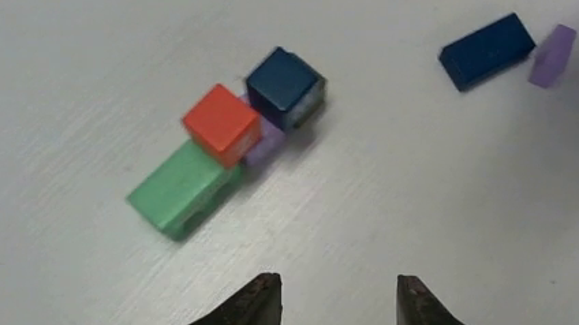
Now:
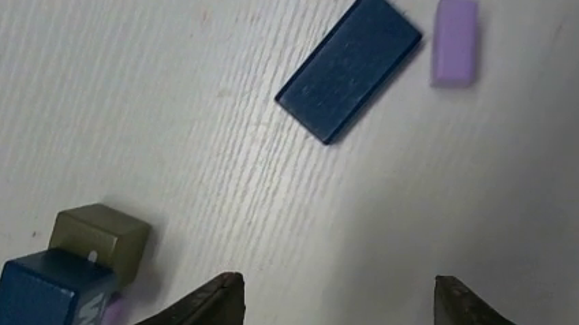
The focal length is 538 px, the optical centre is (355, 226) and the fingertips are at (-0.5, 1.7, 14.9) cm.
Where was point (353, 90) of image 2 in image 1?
[485, 62]
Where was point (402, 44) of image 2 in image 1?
[522, 47]
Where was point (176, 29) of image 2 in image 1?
out of view
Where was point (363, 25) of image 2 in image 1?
[503, 31]
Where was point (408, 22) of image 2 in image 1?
[530, 37]
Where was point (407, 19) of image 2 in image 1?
[529, 35]
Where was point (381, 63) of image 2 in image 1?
[506, 53]
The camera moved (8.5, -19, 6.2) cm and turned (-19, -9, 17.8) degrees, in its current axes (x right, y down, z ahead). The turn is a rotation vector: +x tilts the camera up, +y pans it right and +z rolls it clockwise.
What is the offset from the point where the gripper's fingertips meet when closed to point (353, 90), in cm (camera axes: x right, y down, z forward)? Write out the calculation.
Match in image 1: (485, 62)
Lens distortion: small
Corrected for the turn = (485, 62) rotated by (19, 9, -17.8) degrees = (510, -236)
Parallax in y = -236 - 90 = -326 px
Pixels from centre = -236 - 226 = -462 px
Depth = (focal length * move down - pixels from centre * move ahead) / parallax = (538 * (-19) - (-462) * 6.2) / (-326) = (-10222 - (-2864.4)) / (-326) = -7357.6 / (-326) = 22.6 cm
Right of the camera = (x - centre x) * depth / focal length = (353 - 355) * 22.6 / 538 = -0.1 cm
Down from the camera = (y - centre y) * depth / focal length = (90 - 226) * 22.6 / 538 = -5.7 cm
From the fingertips = (right, down, depth) - fingertips = (-0.1, -5.7, 22.6) - (-0.5, 1.7, 14.9) = (0.4, -7.4, 7.7) cm
Between the fingers? no
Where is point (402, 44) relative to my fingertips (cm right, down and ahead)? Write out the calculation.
Match in image 1: (522, 47)
Lens distortion: small
Corrected for the turn = (522, 47) rotated by (19, 9, -17.8) degrees = (553, -280)
Parallax in y = -280 - 44 = -324 px
Pixels from centre = -280 - 226 = -506 px
Depth = (focal length * move down - pixels from centre * move ahead) / parallax = (538 * (-19) - (-506) * 6.2) / (-324) = (-10222 - (-3137.2)) / (-324) = -7084.8 / (-324) = 21.9 cm
Right of the camera = (x - centre x) * depth / focal length = (402 - 355) * 21.9 / 538 = 1.9 cm
Down from the camera = (y - centre y) * depth / focal length = (44 - 226) * 21.9 / 538 = -7.4 cm
From the fingertips = (right, down, depth) - fingertips = (1.9, -7.4, 21.9) - (-0.5, 1.7, 14.9) = (2.4, -9.1, 7.0) cm
Between the fingers? no
